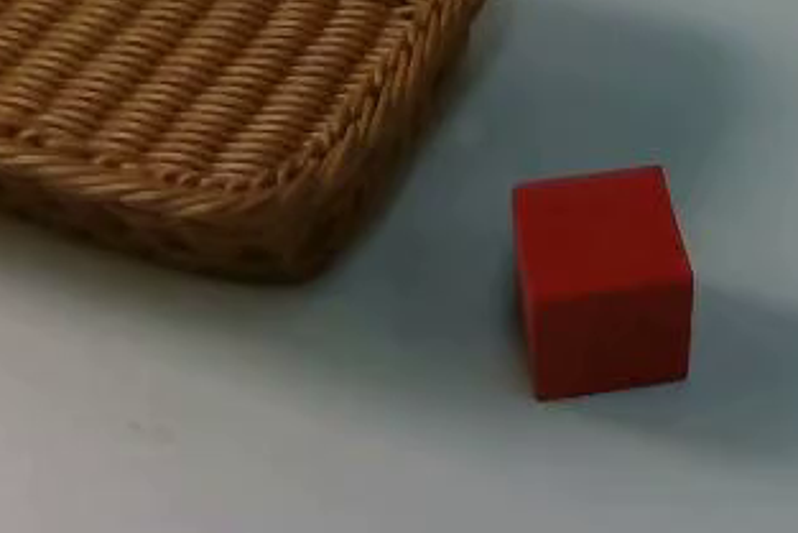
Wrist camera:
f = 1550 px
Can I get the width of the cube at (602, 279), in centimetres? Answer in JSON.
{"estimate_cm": 5.1}
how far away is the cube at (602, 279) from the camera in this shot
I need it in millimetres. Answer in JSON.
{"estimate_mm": 457}
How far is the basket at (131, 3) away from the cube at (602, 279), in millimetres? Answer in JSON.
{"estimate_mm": 273}
